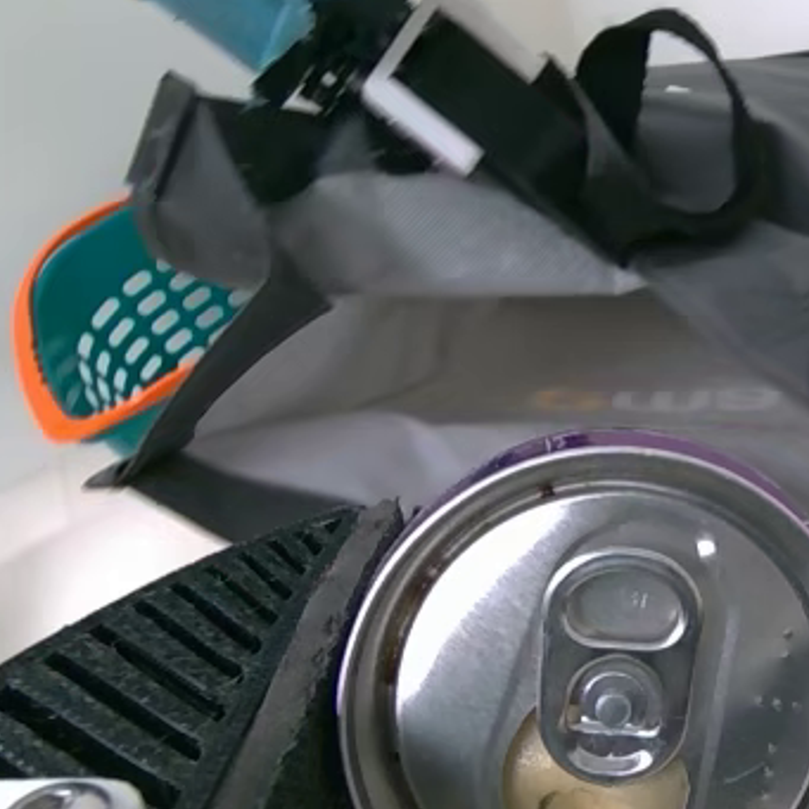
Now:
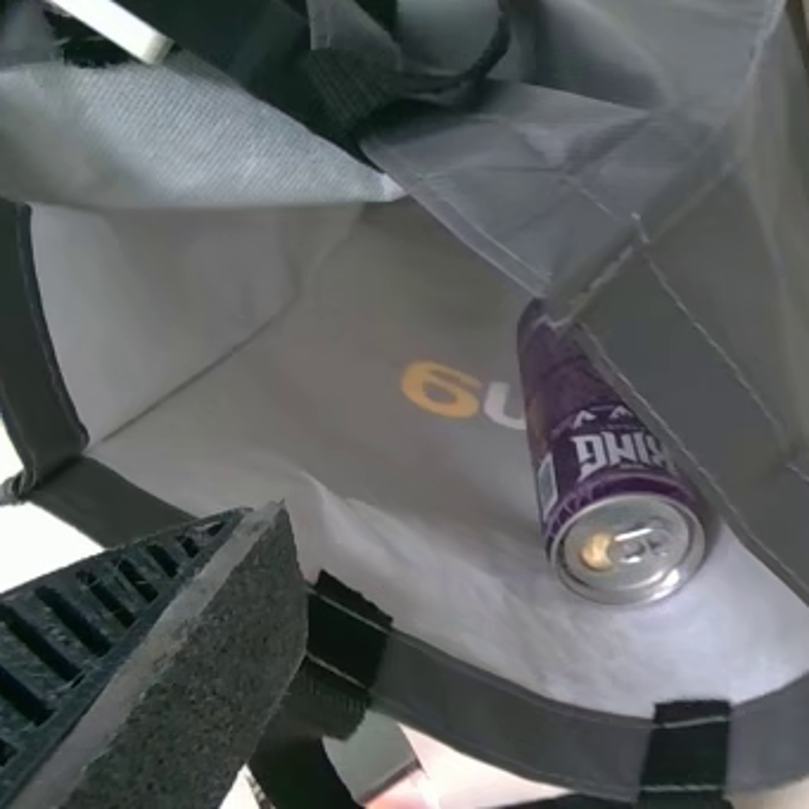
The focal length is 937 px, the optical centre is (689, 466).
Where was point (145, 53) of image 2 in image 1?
[465, 168]
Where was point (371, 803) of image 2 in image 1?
out of view
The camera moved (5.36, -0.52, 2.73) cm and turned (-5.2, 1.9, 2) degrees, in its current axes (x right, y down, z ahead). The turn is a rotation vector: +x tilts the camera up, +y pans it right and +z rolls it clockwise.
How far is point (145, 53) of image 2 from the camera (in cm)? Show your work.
In image 1: (465, 168)
Lens distortion: too large to triangulate
Depth by eye ≈ 21.4 cm
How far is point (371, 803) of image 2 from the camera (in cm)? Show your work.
In image 1: out of view, so can't triangulate
Depth by eye ≈ 35.5 cm
